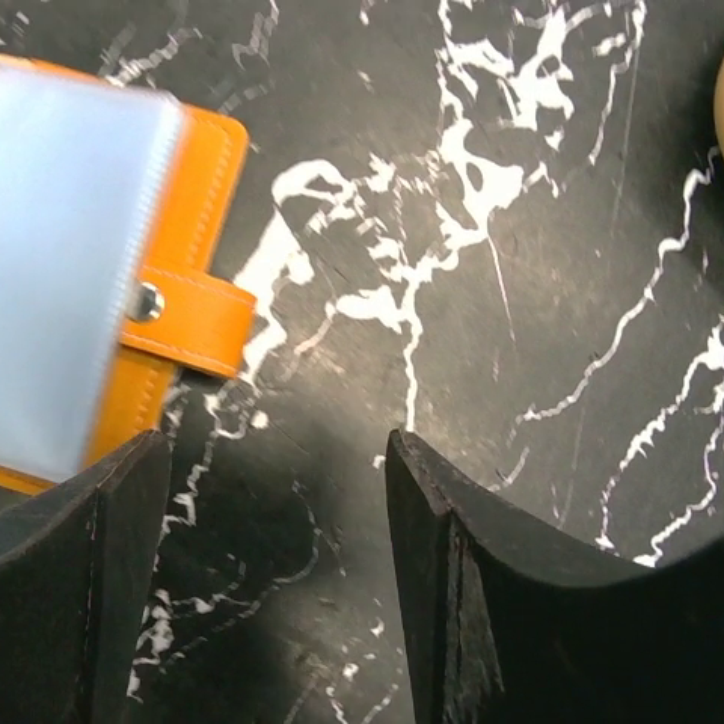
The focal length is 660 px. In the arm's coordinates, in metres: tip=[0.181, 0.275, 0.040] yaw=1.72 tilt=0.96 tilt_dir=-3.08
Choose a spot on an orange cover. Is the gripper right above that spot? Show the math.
Orange cover: pixel (196, 335)
Spot straight below the gripper: (263, 442)
Offset right in the picture: about -0.018 m
Offset up in the picture: about 0.027 m
Picture right, in the arm's axes = (cos(yaw), sin(yaw)) = (cos(1.72), sin(1.72)) = (-0.149, 0.989)
Picture up, in the arm's axes = (-sin(yaw), cos(yaw)) = (-0.989, -0.149)
Move = offset right * picture right + offset up * picture up = -0.018 * (-0.149, 0.989) + 0.027 * (-0.989, -0.149) = (-0.024, -0.022) m
Target = tip + move = (0.181, 0.275) + (-0.024, -0.022) = (0.157, 0.253) m
Length of the move = sqrt((-0.024)^2 + (-0.022)^2) = 0.033 m
Lined up (within 0.02 m)? 0.033 >= 0.02, so no
